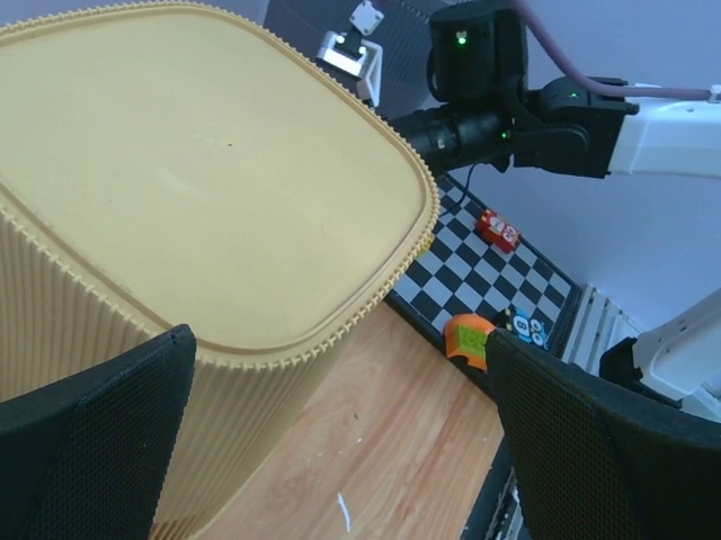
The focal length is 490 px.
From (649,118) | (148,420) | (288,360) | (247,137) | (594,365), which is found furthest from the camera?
(594,365)

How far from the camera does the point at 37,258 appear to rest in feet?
0.525

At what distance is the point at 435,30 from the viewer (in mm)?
366

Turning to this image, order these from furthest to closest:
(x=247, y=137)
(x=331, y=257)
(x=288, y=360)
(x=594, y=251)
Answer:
(x=594, y=251)
(x=247, y=137)
(x=331, y=257)
(x=288, y=360)

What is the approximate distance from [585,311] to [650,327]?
142 mm

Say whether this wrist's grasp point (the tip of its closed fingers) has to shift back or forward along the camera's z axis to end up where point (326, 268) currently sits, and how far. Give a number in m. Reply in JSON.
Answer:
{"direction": "forward", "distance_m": 0.058}

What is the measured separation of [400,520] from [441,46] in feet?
1.389

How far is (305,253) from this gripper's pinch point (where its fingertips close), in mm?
67

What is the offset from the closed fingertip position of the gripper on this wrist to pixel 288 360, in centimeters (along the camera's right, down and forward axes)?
(-1.9, 1.3, 2.5)

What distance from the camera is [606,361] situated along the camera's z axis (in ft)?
1.903

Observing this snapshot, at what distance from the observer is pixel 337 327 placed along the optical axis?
0.624 feet

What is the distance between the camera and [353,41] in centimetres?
38.0

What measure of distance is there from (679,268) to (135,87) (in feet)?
2.736

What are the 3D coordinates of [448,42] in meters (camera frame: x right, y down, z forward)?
(0.065, -0.170, 0.365)

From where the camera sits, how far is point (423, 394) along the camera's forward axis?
56.6 centimetres

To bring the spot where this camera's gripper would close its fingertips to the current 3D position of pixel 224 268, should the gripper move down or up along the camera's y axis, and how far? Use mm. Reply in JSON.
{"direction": "up", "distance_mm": 21}

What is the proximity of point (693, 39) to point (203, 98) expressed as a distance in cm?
68.1

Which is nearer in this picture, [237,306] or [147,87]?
[237,306]

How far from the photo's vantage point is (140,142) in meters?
0.203

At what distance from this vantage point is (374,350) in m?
0.574

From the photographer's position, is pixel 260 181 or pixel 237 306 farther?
pixel 260 181

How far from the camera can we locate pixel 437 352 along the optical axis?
0.615m

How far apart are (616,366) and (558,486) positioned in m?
0.526

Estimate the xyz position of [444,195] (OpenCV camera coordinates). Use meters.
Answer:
(0.134, -0.120, 0.790)

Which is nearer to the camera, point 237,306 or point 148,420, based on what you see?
point 148,420

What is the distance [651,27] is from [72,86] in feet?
2.364

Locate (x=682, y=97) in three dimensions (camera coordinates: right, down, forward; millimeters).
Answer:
(239, -129, 370)
